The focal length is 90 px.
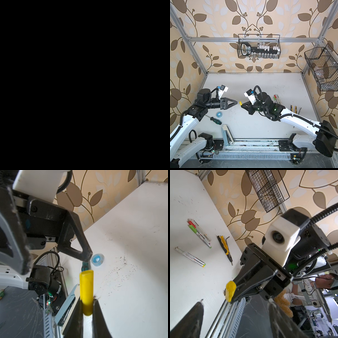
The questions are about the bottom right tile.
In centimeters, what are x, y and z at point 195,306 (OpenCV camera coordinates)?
(-5.2, 4.3, 7.5)

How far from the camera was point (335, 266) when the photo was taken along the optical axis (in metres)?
0.743

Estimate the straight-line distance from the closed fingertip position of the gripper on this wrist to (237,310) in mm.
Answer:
451

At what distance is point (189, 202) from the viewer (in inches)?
17.78

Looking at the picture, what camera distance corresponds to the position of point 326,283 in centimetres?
80.8

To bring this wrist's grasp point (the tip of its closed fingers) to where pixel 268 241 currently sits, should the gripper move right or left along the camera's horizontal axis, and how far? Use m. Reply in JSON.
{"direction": "right", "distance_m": 0.040}

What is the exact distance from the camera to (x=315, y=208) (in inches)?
26.26

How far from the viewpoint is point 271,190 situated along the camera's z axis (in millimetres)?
608

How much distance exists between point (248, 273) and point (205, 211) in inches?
21.96

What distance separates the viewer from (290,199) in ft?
2.190

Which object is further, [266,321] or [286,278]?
[266,321]

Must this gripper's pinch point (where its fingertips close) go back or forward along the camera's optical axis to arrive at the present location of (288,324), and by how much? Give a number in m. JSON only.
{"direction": "back", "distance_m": 0.022}

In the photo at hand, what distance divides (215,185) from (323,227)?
0.821 metres

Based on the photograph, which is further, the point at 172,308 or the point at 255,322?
the point at 255,322

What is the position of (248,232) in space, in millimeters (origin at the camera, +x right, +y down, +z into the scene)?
(-48, -169, 789)

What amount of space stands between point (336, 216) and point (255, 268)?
72.9cm

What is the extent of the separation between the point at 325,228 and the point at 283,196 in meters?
0.333

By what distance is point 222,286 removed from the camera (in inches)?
17.73

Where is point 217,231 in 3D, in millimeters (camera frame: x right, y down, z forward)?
(-242, -136, 581)

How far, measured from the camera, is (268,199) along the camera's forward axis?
59.9 centimetres

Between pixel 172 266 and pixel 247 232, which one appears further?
pixel 247 232

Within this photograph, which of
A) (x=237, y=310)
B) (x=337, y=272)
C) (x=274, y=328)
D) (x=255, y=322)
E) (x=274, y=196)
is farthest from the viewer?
(x=337, y=272)

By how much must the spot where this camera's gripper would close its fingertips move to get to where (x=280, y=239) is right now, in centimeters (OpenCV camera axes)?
(5.4, -7.0, 4.8)

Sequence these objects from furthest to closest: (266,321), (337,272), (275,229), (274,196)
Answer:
1. (337,272)
2. (266,321)
3. (274,196)
4. (275,229)

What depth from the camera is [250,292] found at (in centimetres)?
16.9

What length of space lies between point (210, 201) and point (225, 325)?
2.396 feet

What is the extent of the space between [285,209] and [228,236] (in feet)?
1.380
